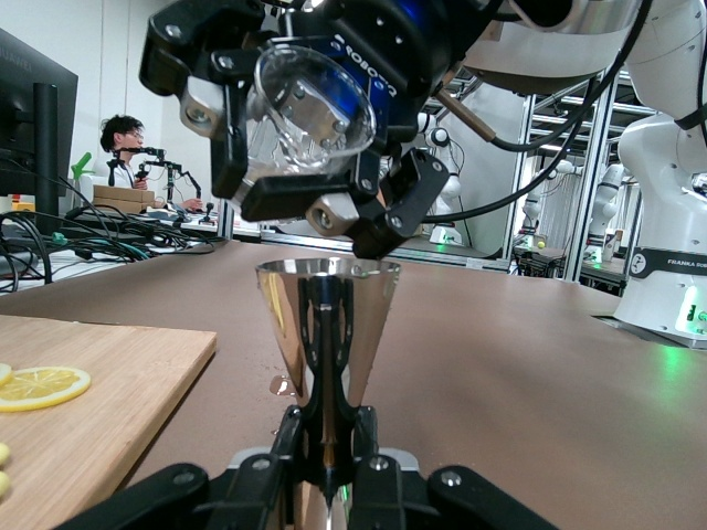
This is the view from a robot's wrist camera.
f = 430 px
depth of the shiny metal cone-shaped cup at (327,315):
12.0 cm.
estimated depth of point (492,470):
27.6 cm.
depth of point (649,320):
74.7 cm.
